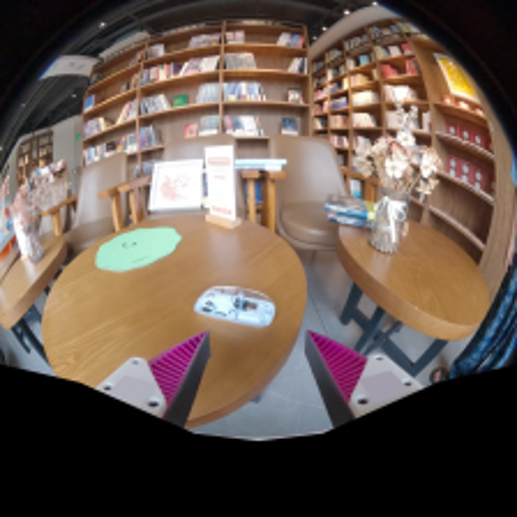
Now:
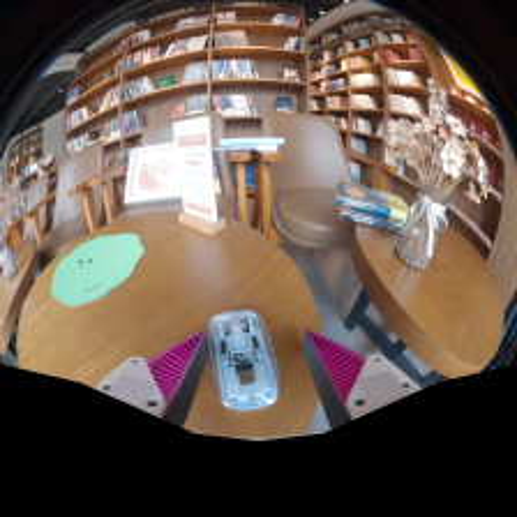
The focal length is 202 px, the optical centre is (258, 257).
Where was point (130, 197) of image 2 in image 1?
[153, 204]
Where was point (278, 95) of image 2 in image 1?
[283, 116]
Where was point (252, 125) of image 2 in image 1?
[260, 145]
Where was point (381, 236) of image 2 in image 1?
[361, 233]
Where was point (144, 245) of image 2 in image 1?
[180, 234]
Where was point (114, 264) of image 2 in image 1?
[157, 245]
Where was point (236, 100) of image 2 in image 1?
[245, 121]
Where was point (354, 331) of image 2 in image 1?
[349, 325]
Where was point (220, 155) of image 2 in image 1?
[235, 173]
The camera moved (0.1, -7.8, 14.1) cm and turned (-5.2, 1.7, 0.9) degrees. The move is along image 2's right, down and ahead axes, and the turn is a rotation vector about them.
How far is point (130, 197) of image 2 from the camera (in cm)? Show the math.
Same point in image 1: (153, 204)
Lens distortion: too large to triangulate
Depth by eye ≈ 77.5 cm
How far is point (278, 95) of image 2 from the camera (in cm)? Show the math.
Same point in image 1: (283, 116)
Lens distortion: too large to triangulate
Depth by eye ≈ 154.3 cm
